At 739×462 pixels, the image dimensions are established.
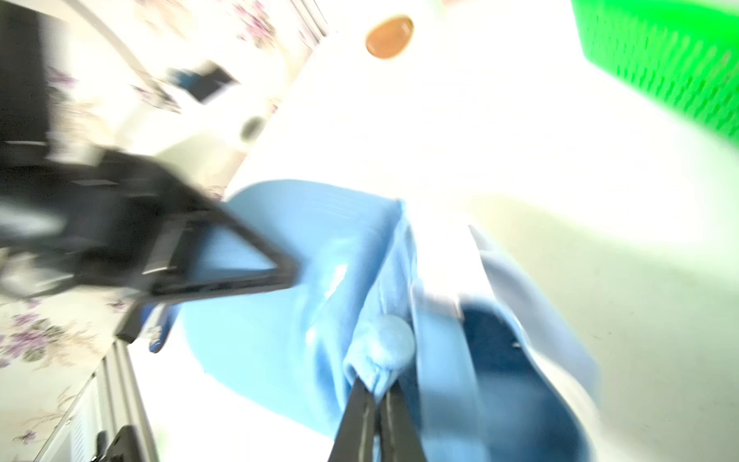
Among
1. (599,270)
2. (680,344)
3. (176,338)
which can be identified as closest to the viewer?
(680,344)

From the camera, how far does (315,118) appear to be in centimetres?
50.3

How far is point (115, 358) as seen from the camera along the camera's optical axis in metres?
0.493

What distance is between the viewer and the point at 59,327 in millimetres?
473

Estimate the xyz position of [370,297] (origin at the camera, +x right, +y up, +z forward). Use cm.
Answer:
(0.0, -2.5, 11.2)

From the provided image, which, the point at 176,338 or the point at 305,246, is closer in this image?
the point at 305,246

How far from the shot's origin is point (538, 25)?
0.322 metres

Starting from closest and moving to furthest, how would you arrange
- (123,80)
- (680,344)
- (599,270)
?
1. (680,344)
2. (599,270)
3. (123,80)

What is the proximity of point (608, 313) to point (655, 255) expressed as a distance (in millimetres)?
48

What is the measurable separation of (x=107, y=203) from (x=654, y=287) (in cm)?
31.1

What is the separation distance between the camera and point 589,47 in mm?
235

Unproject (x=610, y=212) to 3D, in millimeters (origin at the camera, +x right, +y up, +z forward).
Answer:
(178, 13, 202)

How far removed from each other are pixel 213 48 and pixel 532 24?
0.544 m

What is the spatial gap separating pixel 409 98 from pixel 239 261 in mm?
292

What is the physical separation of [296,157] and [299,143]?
30mm

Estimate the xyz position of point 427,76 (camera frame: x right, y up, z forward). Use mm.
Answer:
(71, 175, 334)

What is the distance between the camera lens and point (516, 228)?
0.761 feet

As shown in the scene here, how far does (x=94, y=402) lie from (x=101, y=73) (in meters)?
0.505

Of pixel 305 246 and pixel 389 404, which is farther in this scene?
pixel 305 246

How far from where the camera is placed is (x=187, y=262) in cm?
15.7

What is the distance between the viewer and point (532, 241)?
221 mm

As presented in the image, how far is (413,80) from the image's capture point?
335 millimetres

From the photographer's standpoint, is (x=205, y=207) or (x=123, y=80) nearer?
(x=205, y=207)
